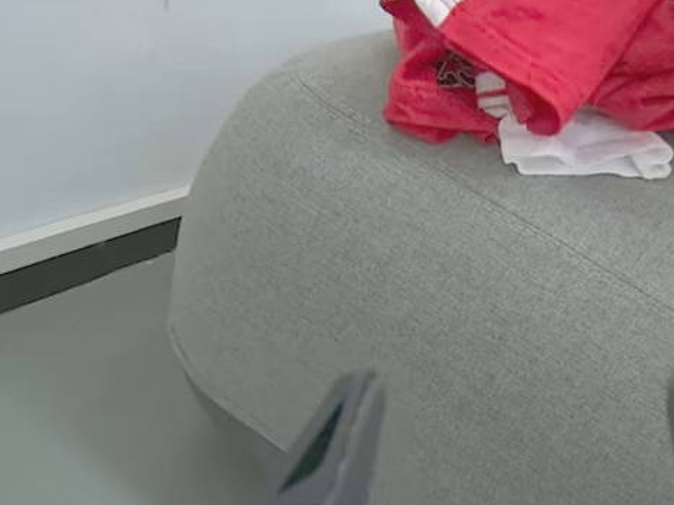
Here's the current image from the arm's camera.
Prompt: How far do you reckon the red clothing near (x=579, y=23) is from the point at (x=664, y=349)?
Response: Approx. 17.1 centimetres

Prompt: Tell me the distance between the camera and the red clothing near (x=579, y=23).
Response: Approx. 35.3 centimetres

Prompt: What distance separates the point at (x=64, y=31) from the camera?
Response: Approx. 59.3 centimetres

